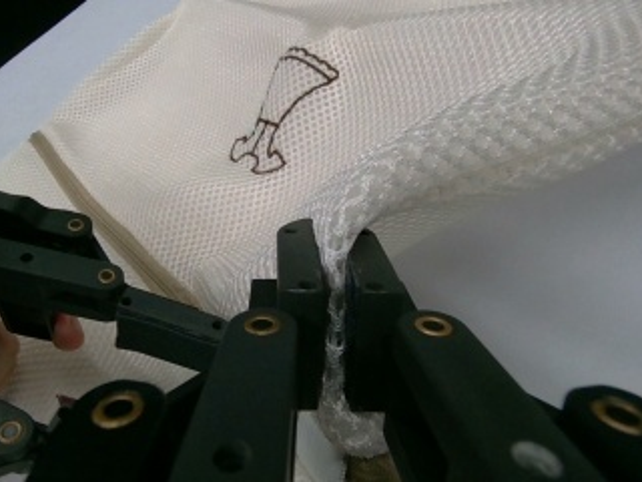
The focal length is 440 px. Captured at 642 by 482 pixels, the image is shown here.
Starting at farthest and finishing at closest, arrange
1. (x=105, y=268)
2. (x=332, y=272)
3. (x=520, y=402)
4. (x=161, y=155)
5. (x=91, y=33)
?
(x=91, y=33), (x=161, y=155), (x=105, y=268), (x=332, y=272), (x=520, y=402)

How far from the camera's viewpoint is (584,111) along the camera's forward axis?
0.402ft

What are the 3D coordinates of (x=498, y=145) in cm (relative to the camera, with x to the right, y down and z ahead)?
(4.6, -2.5, 11.9)

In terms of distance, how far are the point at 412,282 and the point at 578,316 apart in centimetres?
6.0

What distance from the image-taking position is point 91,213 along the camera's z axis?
0.257 meters

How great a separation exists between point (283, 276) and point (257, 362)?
2.4 centimetres

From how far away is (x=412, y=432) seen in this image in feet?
0.226

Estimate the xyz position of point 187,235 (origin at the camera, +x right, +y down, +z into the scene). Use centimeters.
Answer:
(-7.0, -0.3, 22.5)

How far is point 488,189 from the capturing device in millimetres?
135

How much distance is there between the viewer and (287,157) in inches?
9.35

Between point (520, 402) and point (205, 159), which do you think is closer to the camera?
point (520, 402)

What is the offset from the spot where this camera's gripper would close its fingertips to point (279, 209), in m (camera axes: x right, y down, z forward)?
(-0.020, -0.022, 0.109)

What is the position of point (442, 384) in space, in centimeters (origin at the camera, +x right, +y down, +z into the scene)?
(1.6, 1.9, 5.9)

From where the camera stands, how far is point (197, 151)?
267mm

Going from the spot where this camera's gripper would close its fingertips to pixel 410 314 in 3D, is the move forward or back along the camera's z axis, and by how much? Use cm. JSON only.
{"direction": "back", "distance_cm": 3.7}

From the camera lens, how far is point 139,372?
0.191 metres

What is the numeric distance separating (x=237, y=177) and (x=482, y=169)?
0.146 metres

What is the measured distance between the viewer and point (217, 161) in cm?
25.4

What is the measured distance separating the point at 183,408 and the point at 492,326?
13.6 cm

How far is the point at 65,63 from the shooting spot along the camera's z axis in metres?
0.408

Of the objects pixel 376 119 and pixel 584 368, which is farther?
pixel 376 119

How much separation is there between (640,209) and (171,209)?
0.710 feet

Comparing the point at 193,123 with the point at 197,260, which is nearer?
the point at 197,260

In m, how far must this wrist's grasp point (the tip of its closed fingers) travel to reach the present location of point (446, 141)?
0.046

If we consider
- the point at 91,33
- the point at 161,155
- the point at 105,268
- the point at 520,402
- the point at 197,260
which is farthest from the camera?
the point at 91,33

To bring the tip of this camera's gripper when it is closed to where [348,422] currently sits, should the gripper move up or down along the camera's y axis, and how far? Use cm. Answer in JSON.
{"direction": "down", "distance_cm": 3.1}
